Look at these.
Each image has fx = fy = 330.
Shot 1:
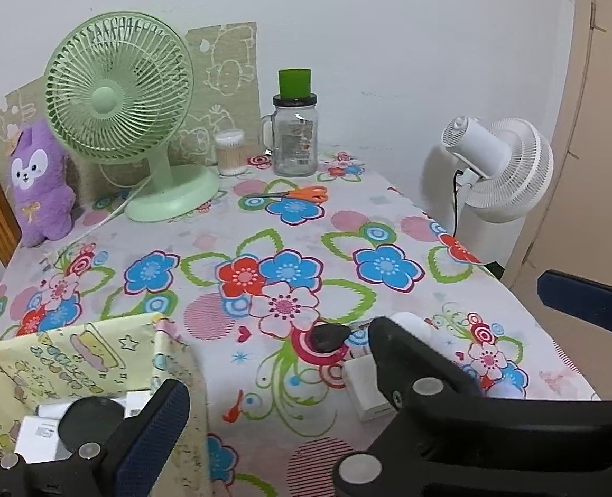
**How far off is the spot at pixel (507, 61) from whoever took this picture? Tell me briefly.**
0.699 meters or so.

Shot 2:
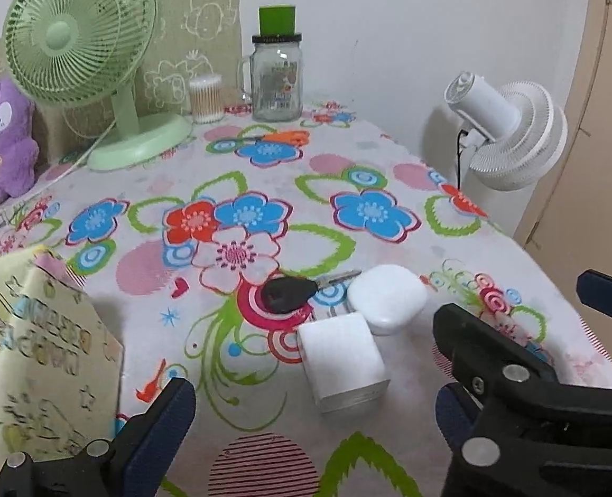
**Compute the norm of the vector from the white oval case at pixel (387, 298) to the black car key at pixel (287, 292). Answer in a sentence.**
That's roughly 0.068 meters.

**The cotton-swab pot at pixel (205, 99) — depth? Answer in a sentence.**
I'd estimate 0.467 meters.

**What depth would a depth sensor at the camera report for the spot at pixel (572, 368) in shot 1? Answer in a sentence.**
It's roughly 0.241 meters from the lens.

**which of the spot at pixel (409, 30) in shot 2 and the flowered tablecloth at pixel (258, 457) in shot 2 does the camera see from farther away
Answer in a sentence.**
The spot at pixel (409, 30) in shot 2 is the farther one.

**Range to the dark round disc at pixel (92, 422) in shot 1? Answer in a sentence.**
I'd say 0.177 meters.

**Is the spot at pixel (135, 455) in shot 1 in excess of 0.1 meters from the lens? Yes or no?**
No

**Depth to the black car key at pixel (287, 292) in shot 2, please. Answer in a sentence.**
It's roughly 0.221 meters from the lens.

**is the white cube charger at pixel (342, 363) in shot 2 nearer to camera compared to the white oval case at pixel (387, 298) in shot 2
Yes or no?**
Yes

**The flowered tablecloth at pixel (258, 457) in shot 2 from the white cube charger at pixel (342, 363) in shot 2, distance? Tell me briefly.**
About 0.067 meters apart.

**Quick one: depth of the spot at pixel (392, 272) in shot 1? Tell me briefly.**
0.363 meters or so.

